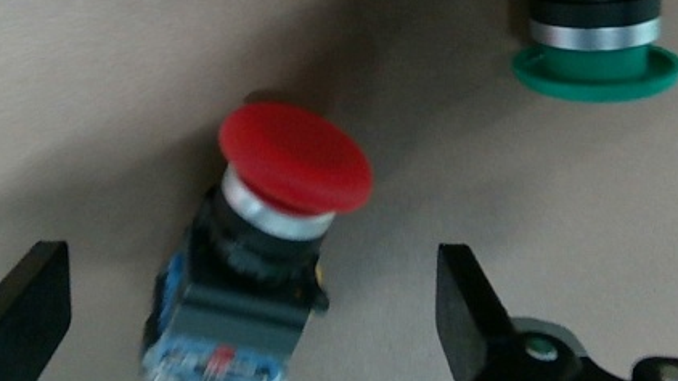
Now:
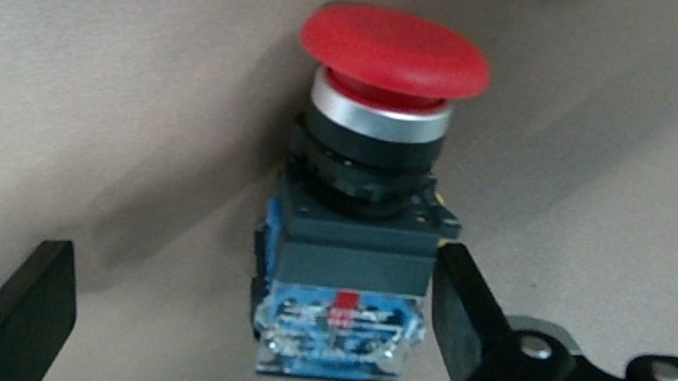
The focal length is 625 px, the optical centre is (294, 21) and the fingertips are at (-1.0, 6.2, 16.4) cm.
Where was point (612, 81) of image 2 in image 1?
[481, 189]
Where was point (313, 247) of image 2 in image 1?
[202, 310]
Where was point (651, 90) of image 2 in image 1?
[511, 201]
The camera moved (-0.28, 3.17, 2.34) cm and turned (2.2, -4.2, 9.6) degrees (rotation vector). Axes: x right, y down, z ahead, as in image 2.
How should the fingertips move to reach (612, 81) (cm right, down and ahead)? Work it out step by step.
Same point in image 1: (481, 189)
Lens distortion: small
With the camera's turn undone = (481, 189) rotated by (-2.2, 4.2, -9.6) degrees = (563, 181)
Parallax in y = 181 - 81 = 100 px
Pixels from centre = 181 - 21 = 160 px
Depth = (focal length * move down - pixels from centre * move ahead) / parallax = (625 * 3.17 - 160 * 2.34) / 100 = (1981.25 - 374.4) / 100 = 1606.85 / 100 = 16.1 cm
Right of the camera = (x - centre x) * depth / focal length = (612 - 294) * 16.1 / 625 = 8.2 cm
Down from the camera = (y - centre y) * depth / focal length = (81 - 21) * 16.1 / 625 = 1.5 cm
Offset = (right, down, depth) - fingertips = (8.2, 1.5, 16.1) - (-1.0, 6.2, 16.4) = (9.2, -4.7, -0.3) cm
Would closing now pinch that exact spot? no
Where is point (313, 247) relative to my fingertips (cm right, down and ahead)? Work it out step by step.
Same point in image 1: (202, 310)
Lens distortion: small
With the camera's turn undone = (202, 310) rotated by (-2.2, 4.2, -9.6) degrees = (299, 346)
Parallax in y = 346 - 247 = 99 px
Pixels from centre = 346 - 21 = 325 px
Depth = (focal length * move down - pixels from centre * move ahead) / parallax = (625 * 3.17 - 325 * 2.34) / 99 = (1981.25 - 760.5) / 99 = 1220.75 / 99 = 12.3 cm
Right of the camera = (x - centre x) * depth / focal length = (313 - 294) * 12.3 / 625 = 0.4 cm
Down from the camera = (y - centre y) * depth / focal length = (247 - 21) * 12.3 / 625 = 4.4 cm
Offset = (right, down, depth) - fingertips = (0.4, 4.4, 12.3) - (-1.0, 6.2, 16.4) = (1.4, -1.8, -4.1) cm
Would closing now pinch that exact spot? no
